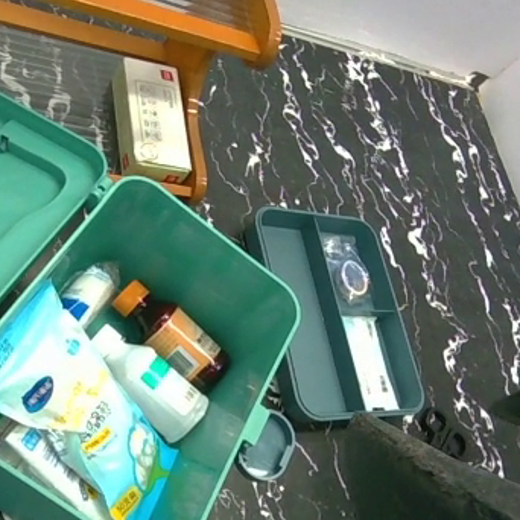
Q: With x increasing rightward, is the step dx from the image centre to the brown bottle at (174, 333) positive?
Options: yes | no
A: no
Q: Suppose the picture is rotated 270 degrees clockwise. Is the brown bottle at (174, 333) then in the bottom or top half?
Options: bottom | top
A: bottom
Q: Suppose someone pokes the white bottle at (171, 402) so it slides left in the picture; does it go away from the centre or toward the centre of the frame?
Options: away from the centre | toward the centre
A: away from the centre
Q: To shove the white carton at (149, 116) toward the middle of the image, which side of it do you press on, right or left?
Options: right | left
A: left
